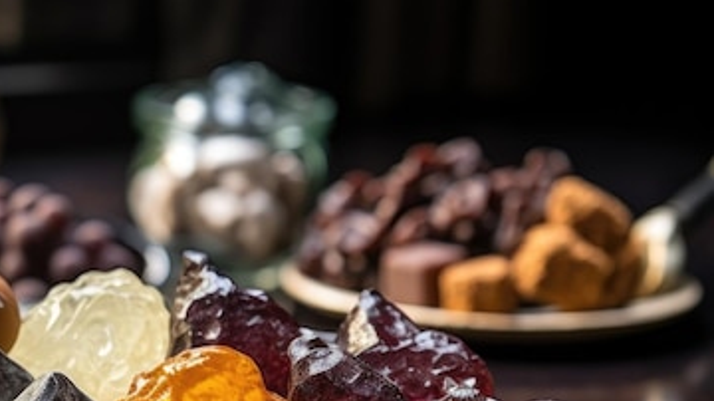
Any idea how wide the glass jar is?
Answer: The glass jar: about 0.08 m.
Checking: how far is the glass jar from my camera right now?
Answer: 1.25 m, roughly.
